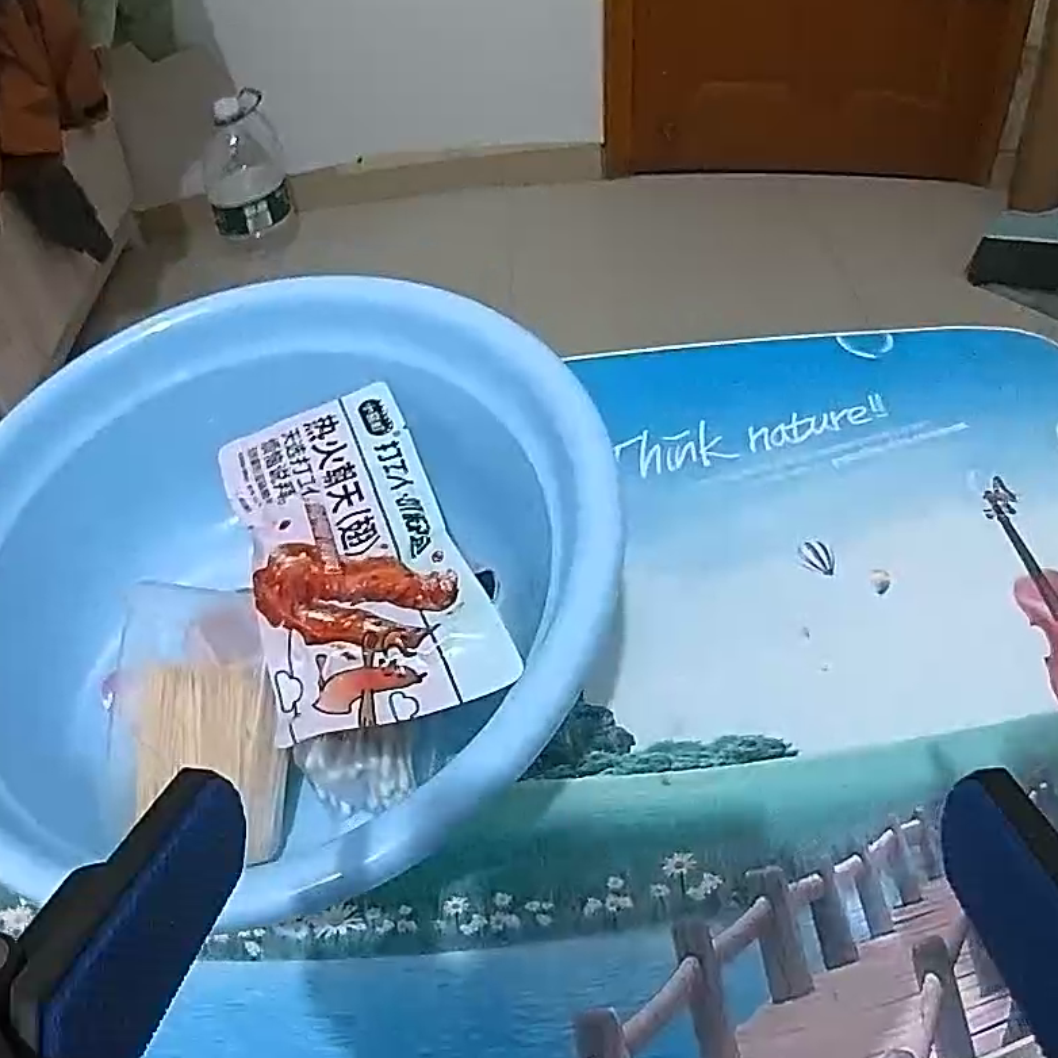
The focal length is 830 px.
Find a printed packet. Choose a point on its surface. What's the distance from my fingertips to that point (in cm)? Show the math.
Where the fingertips would meet: at (589, 750), depth ≈ 13.1 cm
Printed packet: at (378, 621), depth ≈ 24.0 cm
Ahead = object depth - fingertip depth = 24.0 - 13.1 = 10.9 cm
Right of the fingertips ≈ -6.3 cm
Down from the fingertips ≈ -0.9 cm
Distance = sqrt(ahead^2 + right^2 + down^2) = sqrt(10.9^2 + (-6.3)^2 + (-0.9)^2) = 12.6 cm
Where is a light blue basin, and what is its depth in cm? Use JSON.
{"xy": [92, 493], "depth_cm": 30.4}
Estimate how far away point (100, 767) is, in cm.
27.3
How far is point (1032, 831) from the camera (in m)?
0.083
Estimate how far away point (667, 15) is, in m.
1.343
